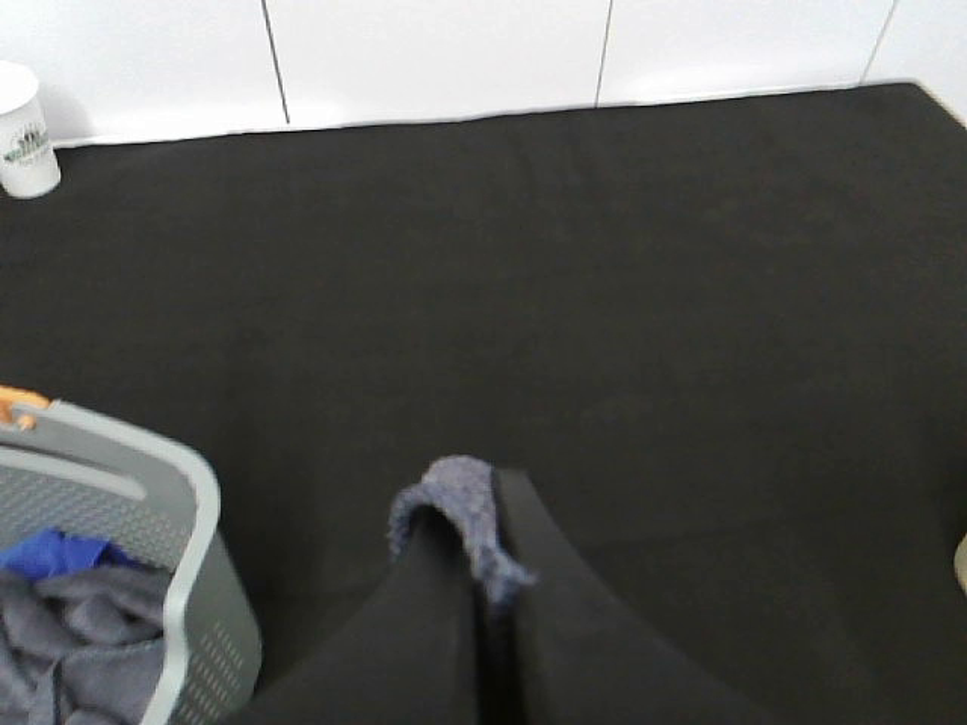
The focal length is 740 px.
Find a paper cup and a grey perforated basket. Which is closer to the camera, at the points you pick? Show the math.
Paper cup: at (27, 165), depth ≈ 80.1 cm
Grey perforated basket: at (82, 472), depth ≈ 43.9 cm
Compare the depths: 43.9 < 80.1
Closer: grey perforated basket
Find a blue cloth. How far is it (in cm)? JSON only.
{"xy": [49, 555], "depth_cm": 48.9}
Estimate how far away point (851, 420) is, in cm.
63.4
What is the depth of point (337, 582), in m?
0.532
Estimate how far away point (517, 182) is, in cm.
85.5
